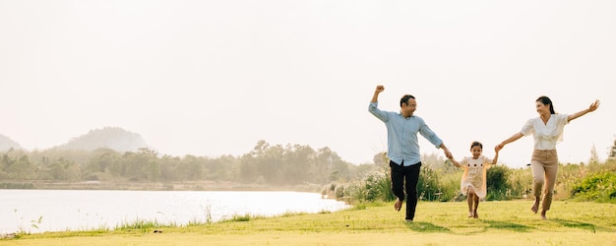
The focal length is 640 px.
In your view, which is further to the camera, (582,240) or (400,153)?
(400,153)

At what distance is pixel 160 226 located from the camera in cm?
1046

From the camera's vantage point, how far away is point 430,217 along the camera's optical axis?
9.78 metres

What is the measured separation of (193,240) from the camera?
6941mm

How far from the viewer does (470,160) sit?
391 inches

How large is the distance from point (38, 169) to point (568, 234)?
6998cm

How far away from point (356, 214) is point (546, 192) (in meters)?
3.37

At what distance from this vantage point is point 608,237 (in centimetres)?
679

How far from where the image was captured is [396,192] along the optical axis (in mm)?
9148

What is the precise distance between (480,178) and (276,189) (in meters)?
68.1

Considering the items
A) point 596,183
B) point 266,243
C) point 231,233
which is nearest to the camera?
point 266,243

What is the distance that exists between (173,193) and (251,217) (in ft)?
114

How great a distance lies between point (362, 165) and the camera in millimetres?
75625

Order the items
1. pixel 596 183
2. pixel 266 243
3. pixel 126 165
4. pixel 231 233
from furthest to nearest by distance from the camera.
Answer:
pixel 126 165 > pixel 596 183 > pixel 231 233 > pixel 266 243

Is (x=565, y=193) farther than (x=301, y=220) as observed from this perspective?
Yes

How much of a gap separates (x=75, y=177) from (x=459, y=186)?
57.4 metres

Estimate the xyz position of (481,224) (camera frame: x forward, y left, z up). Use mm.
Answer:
(8539, -2301, -1349)

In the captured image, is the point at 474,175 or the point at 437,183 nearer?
the point at 474,175

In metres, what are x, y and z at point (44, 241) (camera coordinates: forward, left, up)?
(7.28, 2.97, -1.34)

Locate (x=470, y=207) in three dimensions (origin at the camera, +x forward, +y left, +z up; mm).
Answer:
(9812, -2479, -1281)

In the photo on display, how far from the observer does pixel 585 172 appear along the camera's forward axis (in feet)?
61.9

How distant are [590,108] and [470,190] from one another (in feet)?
6.82

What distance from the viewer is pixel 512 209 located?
11961 millimetres
